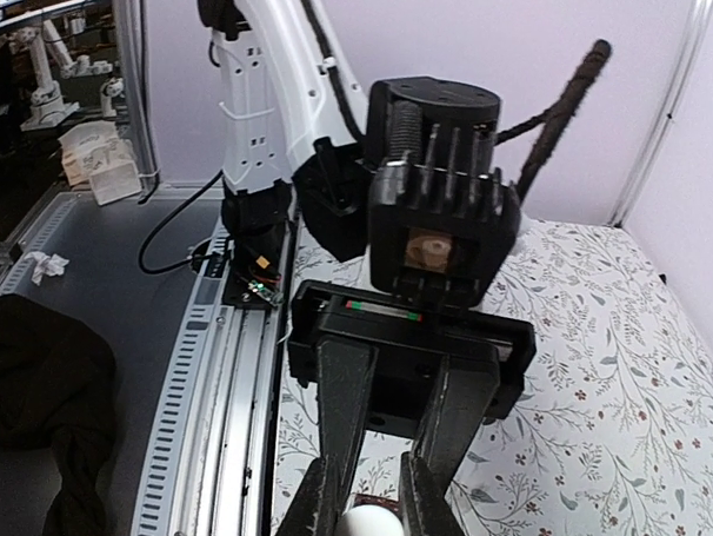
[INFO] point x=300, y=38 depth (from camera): 257 mm
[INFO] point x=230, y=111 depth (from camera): 395 mm
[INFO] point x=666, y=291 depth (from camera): 620 mm
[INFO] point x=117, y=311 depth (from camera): 488 mm
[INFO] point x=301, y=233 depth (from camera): 646 mm
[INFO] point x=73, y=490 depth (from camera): 269 mm
